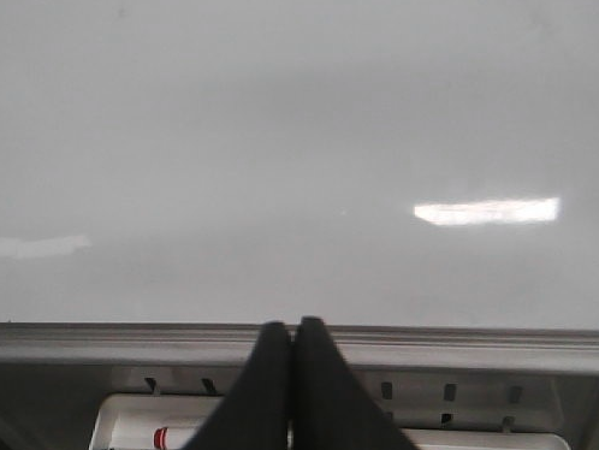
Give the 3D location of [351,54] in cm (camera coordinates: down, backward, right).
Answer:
(-7.5, -25.8, 2.3)

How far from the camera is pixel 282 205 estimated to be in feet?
0.889

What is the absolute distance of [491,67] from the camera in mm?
249

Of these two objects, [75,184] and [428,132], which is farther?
[75,184]

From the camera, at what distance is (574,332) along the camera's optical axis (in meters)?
0.255

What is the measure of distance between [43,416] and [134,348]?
0.683 ft

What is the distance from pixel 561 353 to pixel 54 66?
264mm

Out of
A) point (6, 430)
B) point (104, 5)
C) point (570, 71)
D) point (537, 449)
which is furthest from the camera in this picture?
point (6, 430)

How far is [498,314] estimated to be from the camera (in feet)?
0.858

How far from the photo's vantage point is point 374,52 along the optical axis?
25.6cm

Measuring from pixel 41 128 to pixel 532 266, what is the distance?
235mm

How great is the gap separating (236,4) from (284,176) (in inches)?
3.17

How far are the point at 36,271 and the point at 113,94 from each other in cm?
9.5

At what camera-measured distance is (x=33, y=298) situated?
0.294m

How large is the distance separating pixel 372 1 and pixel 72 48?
0.141 m

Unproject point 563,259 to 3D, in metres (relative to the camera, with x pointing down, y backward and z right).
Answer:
(0.015, -0.254, 0.113)

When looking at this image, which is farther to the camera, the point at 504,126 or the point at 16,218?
the point at 16,218

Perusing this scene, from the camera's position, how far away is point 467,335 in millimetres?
264

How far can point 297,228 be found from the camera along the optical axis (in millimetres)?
271

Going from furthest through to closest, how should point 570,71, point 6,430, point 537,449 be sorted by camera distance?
point 6,430
point 537,449
point 570,71

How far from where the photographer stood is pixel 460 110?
25.4 centimetres

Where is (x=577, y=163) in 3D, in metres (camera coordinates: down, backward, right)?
(-0.026, -0.249, 0.117)

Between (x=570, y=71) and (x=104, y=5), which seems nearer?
(x=570, y=71)
